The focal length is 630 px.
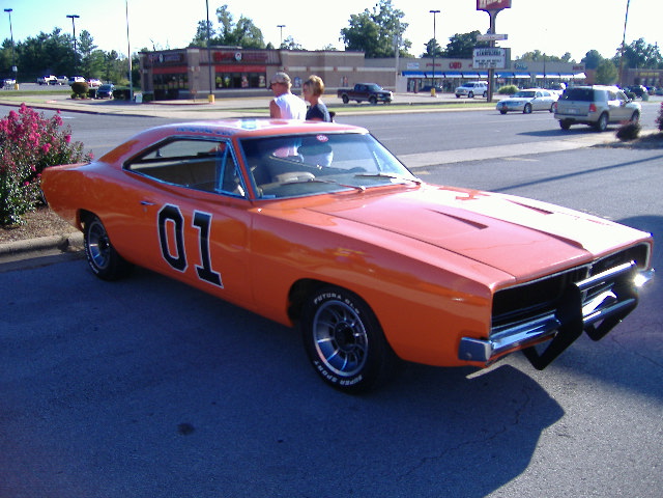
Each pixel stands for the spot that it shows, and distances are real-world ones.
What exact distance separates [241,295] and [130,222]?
1472 millimetres

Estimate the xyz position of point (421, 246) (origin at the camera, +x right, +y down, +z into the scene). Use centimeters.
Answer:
(49, -1, 346)

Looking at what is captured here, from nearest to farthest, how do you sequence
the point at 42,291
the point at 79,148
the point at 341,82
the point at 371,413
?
1. the point at 371,413
2. the point at 42,291
3. the point at 79,148
4. the point at 341,82

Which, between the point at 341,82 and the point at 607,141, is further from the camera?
the point at 341,82

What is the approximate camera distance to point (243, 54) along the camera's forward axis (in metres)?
62.3

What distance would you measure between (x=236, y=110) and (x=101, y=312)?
32.8 m

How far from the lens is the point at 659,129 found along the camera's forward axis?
2122 cm

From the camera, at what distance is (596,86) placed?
82.8 ft

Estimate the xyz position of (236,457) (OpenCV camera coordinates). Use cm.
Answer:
(-47, 103, 316)

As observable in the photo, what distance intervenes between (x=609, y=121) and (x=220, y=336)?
24.1 meters

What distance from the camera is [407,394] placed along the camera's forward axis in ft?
12.5

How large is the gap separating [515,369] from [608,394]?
58 cm

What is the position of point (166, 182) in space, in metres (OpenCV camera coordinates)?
(-1.31, -0.53, 5.02)

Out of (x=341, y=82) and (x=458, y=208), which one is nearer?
(x=458, y=208)

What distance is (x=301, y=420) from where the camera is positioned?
351 centimetres

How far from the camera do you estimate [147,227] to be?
4945 millimetres

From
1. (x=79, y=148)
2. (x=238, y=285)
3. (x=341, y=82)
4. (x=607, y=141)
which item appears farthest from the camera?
(x=341, y=82)

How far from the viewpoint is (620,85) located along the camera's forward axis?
67062mm

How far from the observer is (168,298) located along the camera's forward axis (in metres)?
5.43

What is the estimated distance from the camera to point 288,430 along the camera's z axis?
342 cm

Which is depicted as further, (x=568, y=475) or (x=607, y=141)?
(x=607, y=141)

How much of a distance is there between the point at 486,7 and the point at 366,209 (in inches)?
2458

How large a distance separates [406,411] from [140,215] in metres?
2.67
